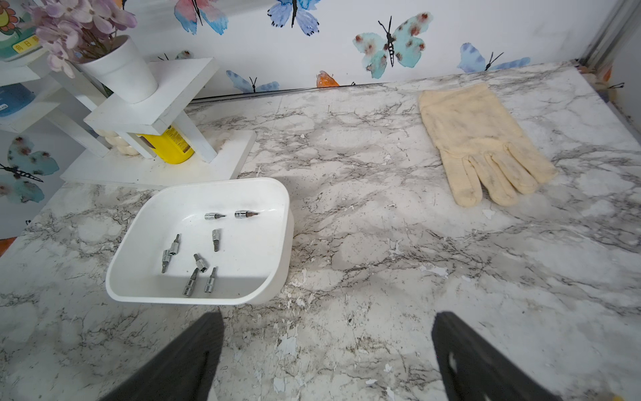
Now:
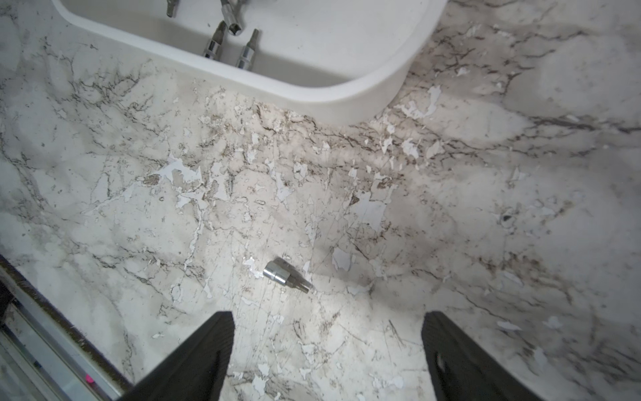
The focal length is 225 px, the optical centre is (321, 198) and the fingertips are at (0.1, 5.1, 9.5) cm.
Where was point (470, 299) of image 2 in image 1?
[349, 375]
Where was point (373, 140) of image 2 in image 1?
[282, 304]
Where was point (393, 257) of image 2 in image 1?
[306, 368]
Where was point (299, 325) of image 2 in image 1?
out of view
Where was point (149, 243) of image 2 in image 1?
out of view
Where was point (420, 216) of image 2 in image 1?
[314, 336]
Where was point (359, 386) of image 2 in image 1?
out of view
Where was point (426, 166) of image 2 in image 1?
[309, 308]
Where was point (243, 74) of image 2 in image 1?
[211, 301]
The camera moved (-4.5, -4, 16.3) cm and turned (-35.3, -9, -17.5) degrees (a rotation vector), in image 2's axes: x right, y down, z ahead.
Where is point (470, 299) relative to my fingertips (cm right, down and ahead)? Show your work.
Match in image 1: (349, 375)
Lens distortion: small
Without the rotation = (349, 375) rotated by (35.3, 9, 17.5) degrees = (351, 217)
Parallax in x = 351 - 470 = -119 px
Pixels from centre = 351 - 321 = 30 px
Depth = (focal length * move right - pixels from centre * move ahead) / parallax = (225 * (-4.5) - 30 * 16.3) / (-119) = (-1012.5 - 489) / (-119) = -1501.5 / (-119) = 12.6 cm
Right of the camera: about 8.3 cm
Down from the camera: about 5.3 cm
From the fingertips = (right, down, depth) - fingertips = (8.3, 5.3, 12.6) - (0.1, 5.1, 9.5) = (8.2, 0.2, 3.1) cm
Between the fingers? no
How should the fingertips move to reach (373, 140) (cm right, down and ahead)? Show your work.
Match in image 1: (282, 304)
Lens distortion: small
Without the rotation = (282, 304) rotated by (35.3, 9, 17.5) degrees = (313, 149)
Parallax in x = 313 - 373 = -60 px
Pixels from centre = 313 - 321 = -8 px
Depth = (focal length * move right - pixels from centre * move ahead) / parallax = (225 * (-4.5) - (-8) * 16.3) / (-60) = (-1012.5 - (-130.4)) / (-60) = -882.1 / (-60) = 14.7 cm
Right of the camera: about 3.4 cm
Down from the camera: about -3.5 cm
From the fingertips = (right, down, depth) - fingertips = (3.4, -3.5, 14.7) - (0.1, 5.1, 9.5) = (3.3, -8.6, 5.2) cm
Between the fingers? no
